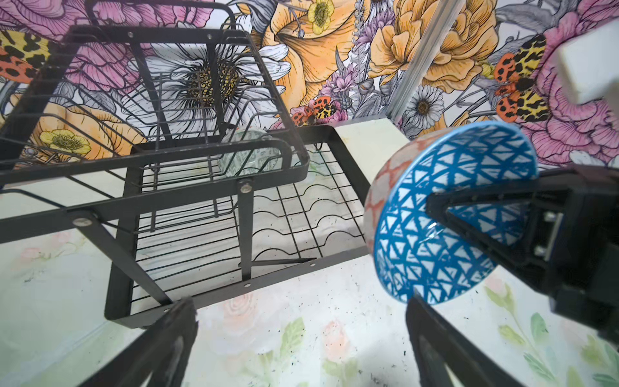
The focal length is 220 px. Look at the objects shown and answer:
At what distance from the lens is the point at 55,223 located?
4.92 inches

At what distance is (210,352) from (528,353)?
49.1cm

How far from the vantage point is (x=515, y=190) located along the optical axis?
13.5 cm

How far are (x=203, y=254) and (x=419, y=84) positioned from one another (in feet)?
2.351

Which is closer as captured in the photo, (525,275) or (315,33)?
(525,275)

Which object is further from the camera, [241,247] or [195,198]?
[241,247]

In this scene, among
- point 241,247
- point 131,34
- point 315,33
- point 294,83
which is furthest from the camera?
point 294,83

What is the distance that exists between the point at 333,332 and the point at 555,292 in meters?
0.268

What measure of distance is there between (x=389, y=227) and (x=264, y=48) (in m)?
0.415

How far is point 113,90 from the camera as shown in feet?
1.250

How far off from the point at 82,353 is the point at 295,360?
0.266m

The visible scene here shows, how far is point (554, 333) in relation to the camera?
0.373 meters

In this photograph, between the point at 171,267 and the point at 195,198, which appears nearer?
the point at 195,198

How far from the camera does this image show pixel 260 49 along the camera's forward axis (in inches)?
17.13

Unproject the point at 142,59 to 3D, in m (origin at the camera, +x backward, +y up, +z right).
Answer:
(-0.299, 0.164, -0.221)

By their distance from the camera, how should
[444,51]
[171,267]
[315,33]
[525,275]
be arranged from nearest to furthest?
[525,275], [171,267], [315,33], [444,51]

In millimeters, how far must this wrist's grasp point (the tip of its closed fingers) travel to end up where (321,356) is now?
273

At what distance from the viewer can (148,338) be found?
2.70 inches

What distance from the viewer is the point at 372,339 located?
0.327m

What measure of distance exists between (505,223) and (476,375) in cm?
13.9

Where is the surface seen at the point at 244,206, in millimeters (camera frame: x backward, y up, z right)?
(-173, -15, -46)

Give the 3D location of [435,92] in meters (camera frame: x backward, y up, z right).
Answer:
(-0.620, 0.252, 0.383)

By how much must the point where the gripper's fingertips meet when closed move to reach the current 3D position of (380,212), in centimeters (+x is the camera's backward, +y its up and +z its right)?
(-2.3, 3.8, 4.3)

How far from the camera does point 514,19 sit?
1.458 ft

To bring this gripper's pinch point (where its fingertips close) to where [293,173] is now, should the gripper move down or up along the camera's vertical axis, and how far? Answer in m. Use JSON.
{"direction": "up", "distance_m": 0.060}

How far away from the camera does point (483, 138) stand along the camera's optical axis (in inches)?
5.28

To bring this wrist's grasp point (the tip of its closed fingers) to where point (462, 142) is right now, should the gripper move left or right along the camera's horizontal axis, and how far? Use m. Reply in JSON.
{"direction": "right", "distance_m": 0.111}
